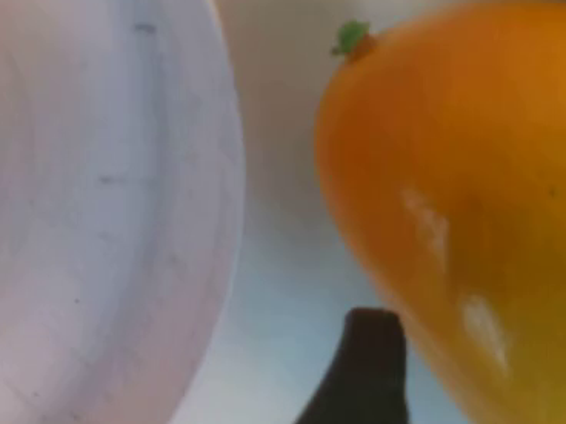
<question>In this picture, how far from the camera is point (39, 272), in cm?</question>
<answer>18.0 cm</answer>
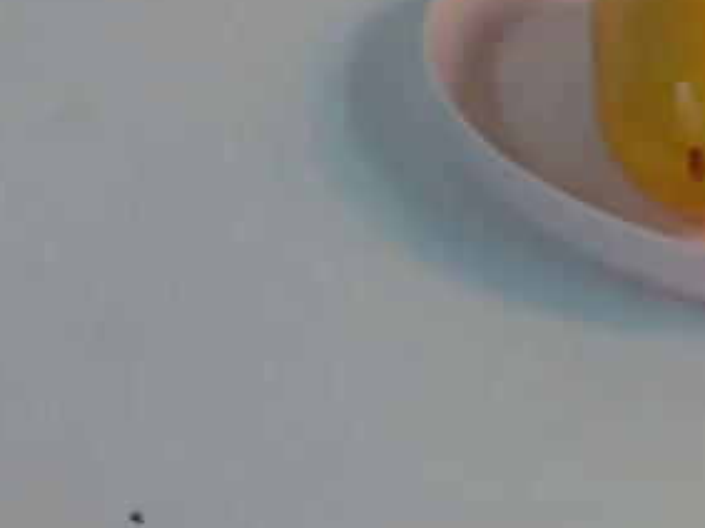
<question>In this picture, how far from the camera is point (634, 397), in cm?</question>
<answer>30.9 cm</answer>
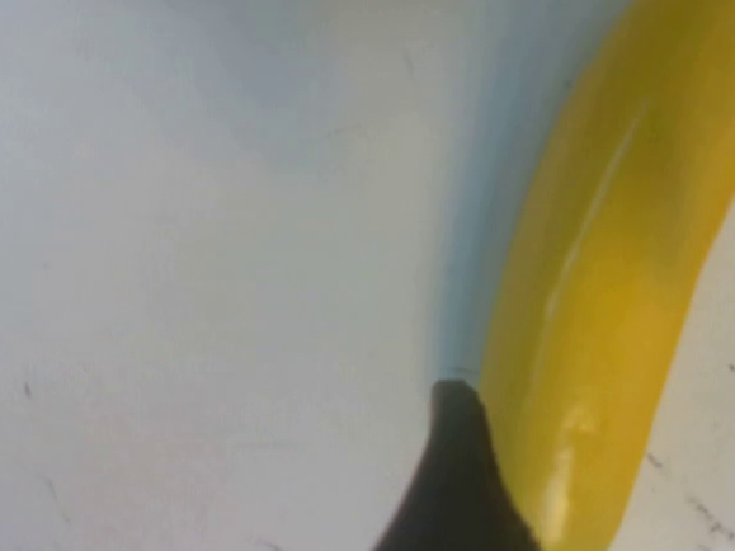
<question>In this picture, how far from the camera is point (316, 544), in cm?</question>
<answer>20.2 cm</answer>
